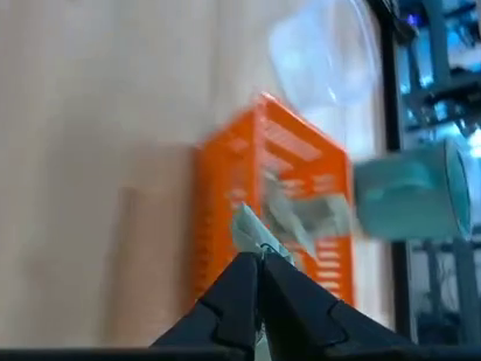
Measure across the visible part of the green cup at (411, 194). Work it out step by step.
True size: about 9.4 cm
Opposite edges: (410, 150), (414, 239)
Size in pixels = sqrt((414 - 410)^2 + (239 - 150)^2) = 89 px
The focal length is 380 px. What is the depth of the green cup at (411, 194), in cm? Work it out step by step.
Distance = focal length * true size / size in pixels = 380 * 9.4 / 89 = 40.1 cm
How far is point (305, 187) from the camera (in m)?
0.286
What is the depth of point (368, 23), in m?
0.554
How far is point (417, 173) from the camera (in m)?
0.357
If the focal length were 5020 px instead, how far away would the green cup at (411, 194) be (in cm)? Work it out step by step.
Distance = focal length * true size / size in pixels = 5020 * 9.4 / 89 = 530.2 cm
